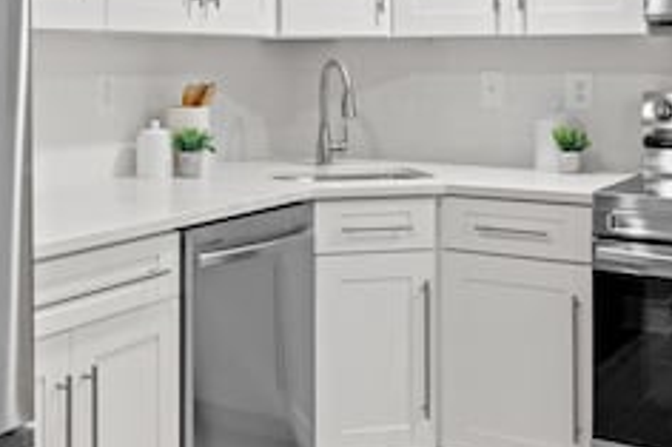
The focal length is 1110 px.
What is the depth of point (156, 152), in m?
3.490
